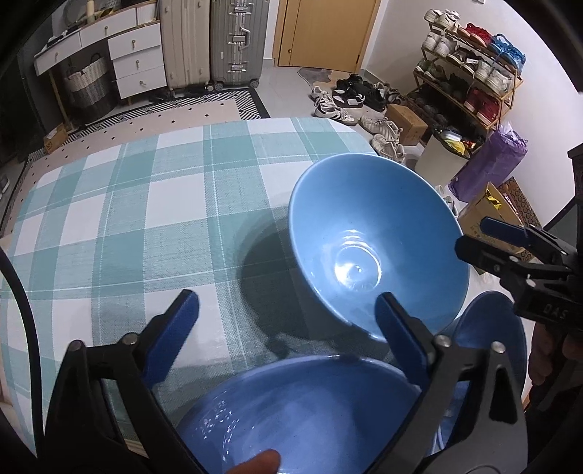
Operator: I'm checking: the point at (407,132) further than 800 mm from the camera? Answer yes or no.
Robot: Yes.
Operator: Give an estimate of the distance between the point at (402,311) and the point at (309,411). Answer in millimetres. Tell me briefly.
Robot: Roughly 123 mm.
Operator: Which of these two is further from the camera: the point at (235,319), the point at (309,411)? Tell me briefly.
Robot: Looks like the point at (235,319).
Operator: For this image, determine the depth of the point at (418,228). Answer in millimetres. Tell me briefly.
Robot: It's roughly 205 mm from the lens.
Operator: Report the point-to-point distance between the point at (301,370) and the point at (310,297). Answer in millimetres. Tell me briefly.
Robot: Straight line: 103 mm.
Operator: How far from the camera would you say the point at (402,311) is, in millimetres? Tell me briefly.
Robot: About 82 mm.
